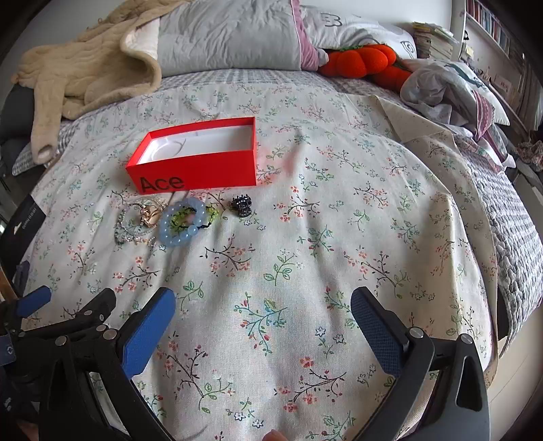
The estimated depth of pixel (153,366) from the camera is 13 centimetres.
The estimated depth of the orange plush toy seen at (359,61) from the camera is 53 centimetres.
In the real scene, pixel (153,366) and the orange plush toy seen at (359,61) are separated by 96 centimetres, point to point.
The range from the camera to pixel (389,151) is 33 centimetres.
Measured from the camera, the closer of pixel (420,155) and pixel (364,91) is pixel (420,155).
